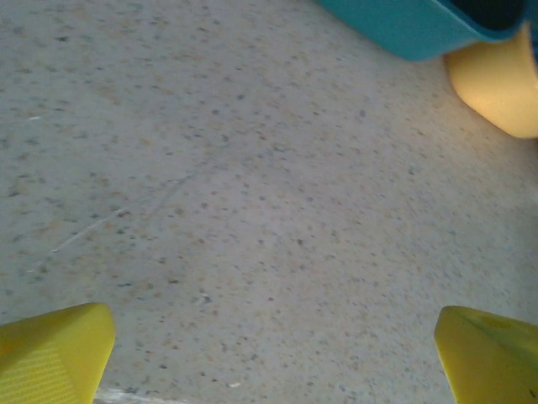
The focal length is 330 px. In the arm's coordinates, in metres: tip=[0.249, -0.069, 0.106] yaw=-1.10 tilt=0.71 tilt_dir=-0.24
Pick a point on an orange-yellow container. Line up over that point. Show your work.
Orange-yellow container: at (493, 76)
Spot straight below the gripper: (187, 271)
Offset right in the image ≈ 0.214 m
Offset up in the image ≈ 0.136 m
Image right, in the arm's axes = (cos(yaw), sin(yaw)) = (cos(-1.10), sin(-1.10)) = (0.454, -0.891)
Image up, in the arm's axes = (-sin(yaw), cos(yaw)) = (0.891, 0.454)
Move = offset right * image right + offset up * image up = 0.214 * (0.454, -0.891) + 0.136 * (0.891, 0.454) = (0.218, -0.129) m
Target = tip + move = (0.249, -0.069) + (0.218, -0.129) = (0.467, -0.198) m
Distance to move = sqrt(0.218^2 + (-0.129)^2) = 0.253 m
Already lined up (within 0.02 m)? 0.253 >= 0.02, so no
